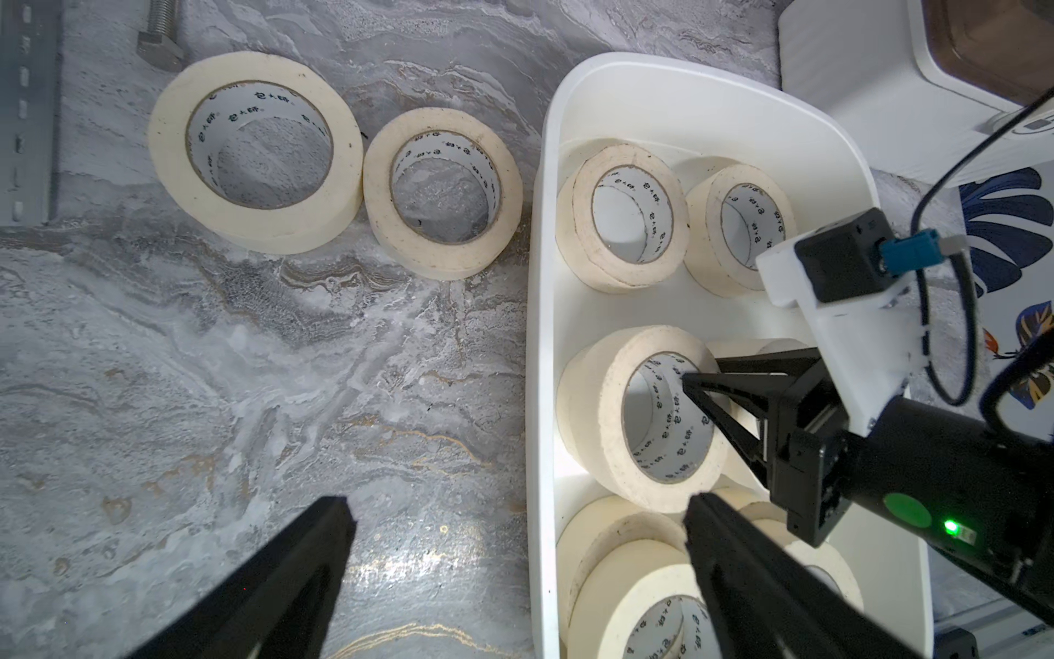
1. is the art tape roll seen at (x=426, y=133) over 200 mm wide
Nope.
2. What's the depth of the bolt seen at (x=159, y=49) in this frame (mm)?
Approximately 235 mm.
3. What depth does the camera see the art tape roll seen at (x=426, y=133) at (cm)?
Approximately 26.5 cm.
